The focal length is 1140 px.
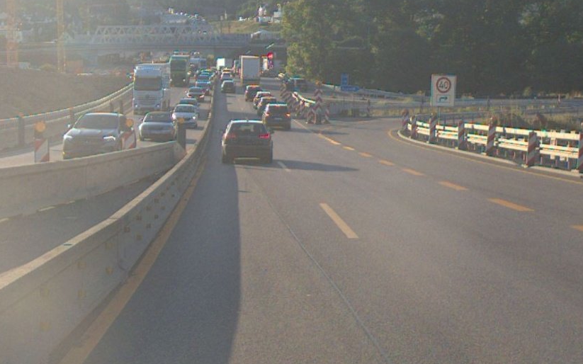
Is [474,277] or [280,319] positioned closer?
[280,319]

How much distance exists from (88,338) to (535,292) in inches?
182

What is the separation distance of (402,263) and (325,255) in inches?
49.5

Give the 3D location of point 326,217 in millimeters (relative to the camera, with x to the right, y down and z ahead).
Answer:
(594, 568, 19357)

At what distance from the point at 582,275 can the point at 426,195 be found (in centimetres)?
1231

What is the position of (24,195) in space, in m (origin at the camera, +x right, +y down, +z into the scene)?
(-4.41, 0.22, 18.90)

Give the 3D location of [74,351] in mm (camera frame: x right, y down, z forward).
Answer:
(-1498, 1110, 7920)

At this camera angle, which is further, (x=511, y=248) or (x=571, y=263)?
(x=511, y=248)

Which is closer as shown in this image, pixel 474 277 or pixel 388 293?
pixel 388 293

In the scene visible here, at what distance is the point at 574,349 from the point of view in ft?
26.7

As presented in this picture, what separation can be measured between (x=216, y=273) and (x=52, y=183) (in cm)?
910

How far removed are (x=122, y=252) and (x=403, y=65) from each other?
49.3 meters

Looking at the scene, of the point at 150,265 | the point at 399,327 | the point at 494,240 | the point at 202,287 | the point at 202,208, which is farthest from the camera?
the point at 202,208

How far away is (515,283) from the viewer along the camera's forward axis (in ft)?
37.8

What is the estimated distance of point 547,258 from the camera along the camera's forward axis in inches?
530

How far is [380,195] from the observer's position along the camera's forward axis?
24389 millimetres

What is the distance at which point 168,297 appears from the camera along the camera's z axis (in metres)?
10.4

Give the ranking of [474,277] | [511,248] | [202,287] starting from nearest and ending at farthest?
[202,287] < [474,277] < [511,248]

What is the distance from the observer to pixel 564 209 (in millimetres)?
21143

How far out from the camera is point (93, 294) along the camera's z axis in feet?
31.2

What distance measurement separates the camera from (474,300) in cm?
1031

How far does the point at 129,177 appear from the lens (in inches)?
1086

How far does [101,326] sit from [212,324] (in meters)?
0.86
